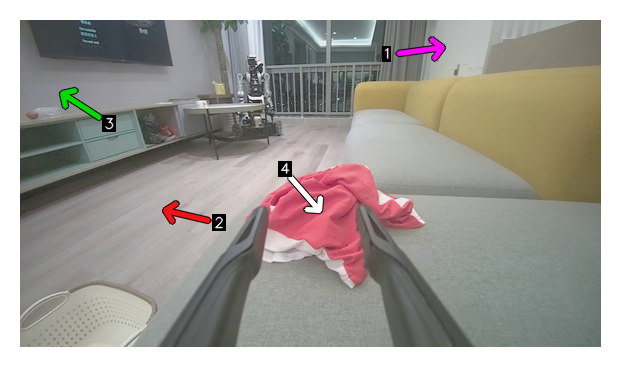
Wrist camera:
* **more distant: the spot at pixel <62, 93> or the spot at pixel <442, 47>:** the spot at pixel <442, 47>
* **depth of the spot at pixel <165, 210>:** 123.9 cm
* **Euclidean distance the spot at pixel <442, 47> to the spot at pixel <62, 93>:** 331.7 cm
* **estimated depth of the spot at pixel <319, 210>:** 31.5 cm
